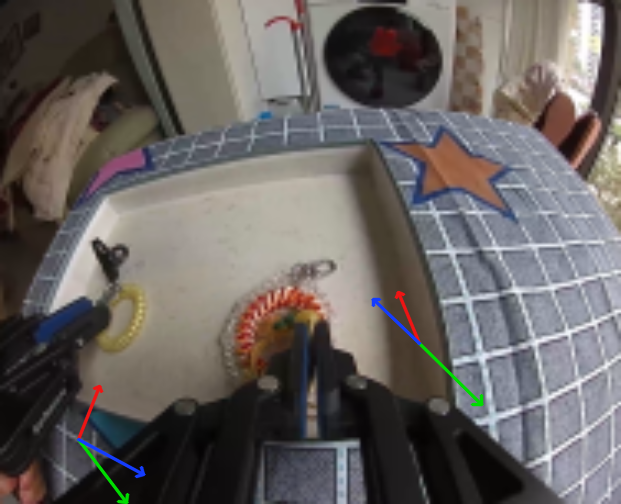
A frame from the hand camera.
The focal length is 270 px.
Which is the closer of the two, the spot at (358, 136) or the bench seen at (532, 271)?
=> The bench seen at (532, 271) is closer.
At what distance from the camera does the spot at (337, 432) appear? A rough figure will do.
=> That's 6 centimetres.
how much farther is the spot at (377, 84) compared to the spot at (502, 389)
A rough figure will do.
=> 84 centimetres, approximately.
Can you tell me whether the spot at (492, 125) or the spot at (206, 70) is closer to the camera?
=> That's the spot at (492, 125).
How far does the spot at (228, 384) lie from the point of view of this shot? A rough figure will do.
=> Maybe 13 centimetres.
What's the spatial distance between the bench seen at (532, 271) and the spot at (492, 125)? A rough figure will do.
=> About 26 centimetres.
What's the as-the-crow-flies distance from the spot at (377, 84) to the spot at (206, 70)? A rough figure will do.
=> It's about 68 centimetres.
